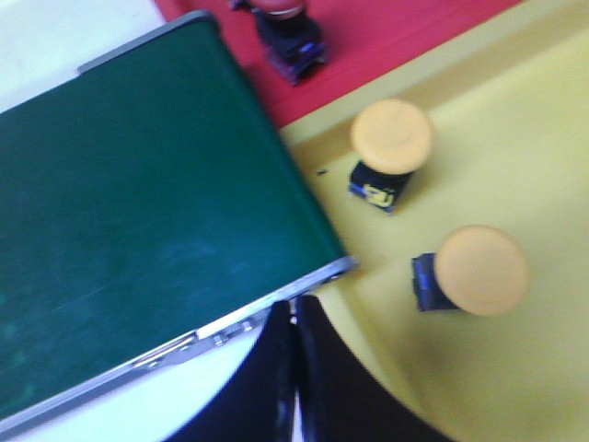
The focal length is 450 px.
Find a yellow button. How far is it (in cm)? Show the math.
Position in the image: (391, 135)
Edge pixels: (351, 136), (432, 136)
Apparent span = 432 - 351 = 81 px
Real span ≈ 3.7 cm
Depth = focal length × real span / apparent span = 450 × 3.7 / 81 = 20.6 cm
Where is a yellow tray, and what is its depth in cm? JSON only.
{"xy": [502, 91], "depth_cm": 29.3}
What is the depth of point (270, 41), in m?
0.279
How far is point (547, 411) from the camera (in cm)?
24.2
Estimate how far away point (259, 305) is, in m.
0.200
